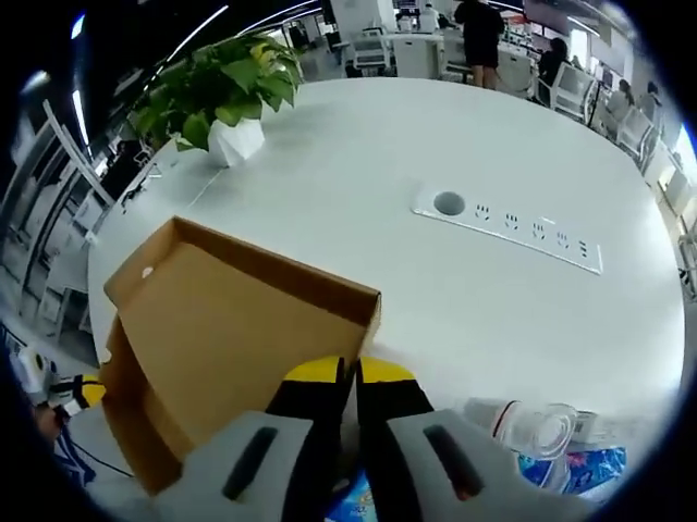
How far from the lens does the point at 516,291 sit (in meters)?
0.192

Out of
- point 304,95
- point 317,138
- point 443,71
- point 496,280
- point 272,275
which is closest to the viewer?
point 272,275

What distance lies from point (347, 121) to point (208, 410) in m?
0.539

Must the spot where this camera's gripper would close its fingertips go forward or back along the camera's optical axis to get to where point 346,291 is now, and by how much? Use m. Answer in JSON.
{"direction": "forward", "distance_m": 0.021}

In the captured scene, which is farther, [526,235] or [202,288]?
[526,235]

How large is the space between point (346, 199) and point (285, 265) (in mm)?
172

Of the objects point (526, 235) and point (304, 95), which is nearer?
point (526, 235)

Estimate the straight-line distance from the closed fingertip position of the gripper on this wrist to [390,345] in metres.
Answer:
0.081

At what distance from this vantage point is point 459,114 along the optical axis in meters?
0.393

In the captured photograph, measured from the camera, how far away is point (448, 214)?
0.260 meters

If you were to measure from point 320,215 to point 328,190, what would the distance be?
0.050 m

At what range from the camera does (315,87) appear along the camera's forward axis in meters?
0.677

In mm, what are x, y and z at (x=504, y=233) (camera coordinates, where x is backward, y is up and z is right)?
(-230, 29, 187)

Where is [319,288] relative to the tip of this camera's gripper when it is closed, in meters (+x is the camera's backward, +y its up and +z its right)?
(-0.032, 0.033, -0.032)

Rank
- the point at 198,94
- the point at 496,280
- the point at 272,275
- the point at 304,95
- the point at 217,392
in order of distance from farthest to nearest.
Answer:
the point at 304,95, the point at 198,94, the point at 496,280, the point at 272,275, the point at 217,392

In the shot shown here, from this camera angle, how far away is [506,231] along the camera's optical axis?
0.231 meters

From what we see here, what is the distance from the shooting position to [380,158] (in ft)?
1.132

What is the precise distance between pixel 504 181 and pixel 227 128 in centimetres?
51.5

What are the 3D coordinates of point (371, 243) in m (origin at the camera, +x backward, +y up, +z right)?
(-0.262, 0.016, 0.026)

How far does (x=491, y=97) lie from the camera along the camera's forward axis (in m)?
0.441

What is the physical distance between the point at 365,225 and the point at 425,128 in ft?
0.860

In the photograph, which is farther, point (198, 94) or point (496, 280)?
point (198, 94)

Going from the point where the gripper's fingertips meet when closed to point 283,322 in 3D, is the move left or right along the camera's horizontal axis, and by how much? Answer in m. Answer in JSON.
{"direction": "left", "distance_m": 0.061}

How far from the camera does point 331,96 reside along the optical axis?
0.575 meters

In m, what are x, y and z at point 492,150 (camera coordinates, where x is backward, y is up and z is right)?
(-0.312, 0.186, 0.250)

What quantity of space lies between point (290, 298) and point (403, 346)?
11.0 cm

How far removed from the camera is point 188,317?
176mm
